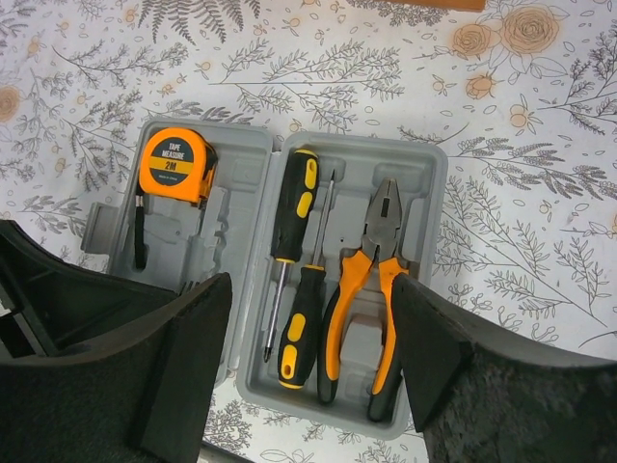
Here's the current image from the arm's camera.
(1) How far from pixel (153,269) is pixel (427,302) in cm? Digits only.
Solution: 26
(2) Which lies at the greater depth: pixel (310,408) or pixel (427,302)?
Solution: pixel (310,408)
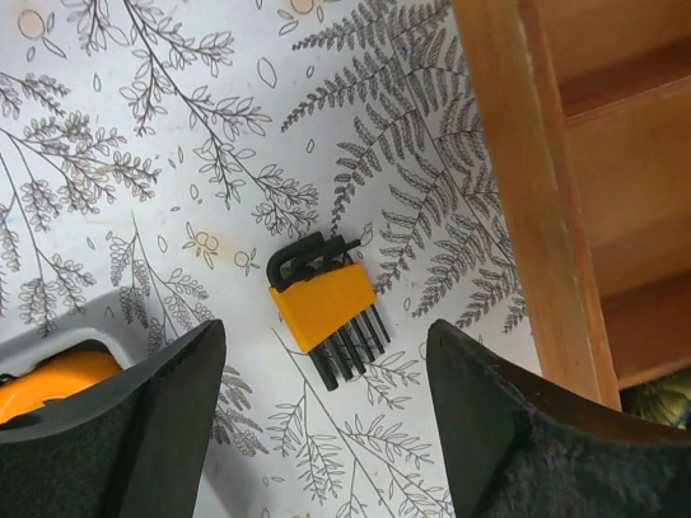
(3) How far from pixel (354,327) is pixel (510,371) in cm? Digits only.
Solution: 10
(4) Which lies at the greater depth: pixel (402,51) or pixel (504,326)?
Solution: pixel (504,326)
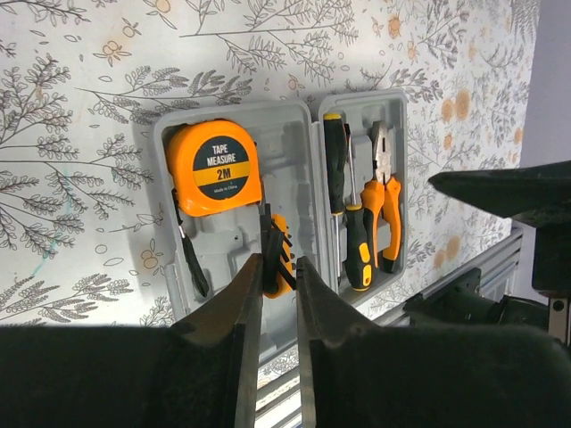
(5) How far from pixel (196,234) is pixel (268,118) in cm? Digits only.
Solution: 9
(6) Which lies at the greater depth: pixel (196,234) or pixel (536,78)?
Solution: pixel (536,78)
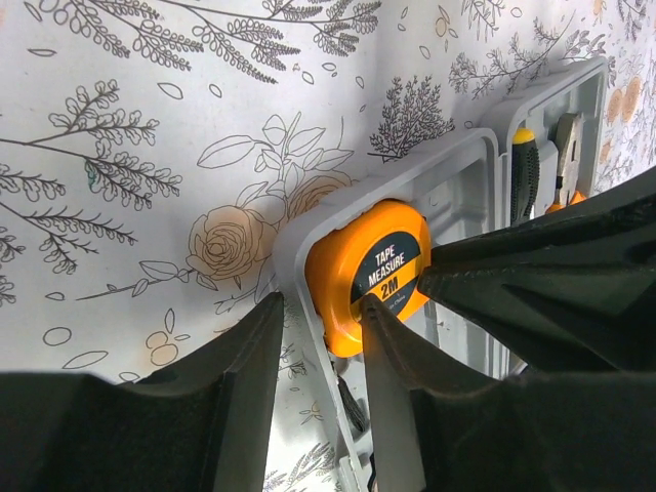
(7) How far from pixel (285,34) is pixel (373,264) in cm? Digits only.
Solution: 8
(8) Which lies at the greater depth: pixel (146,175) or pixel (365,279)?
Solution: pixel (365,279)
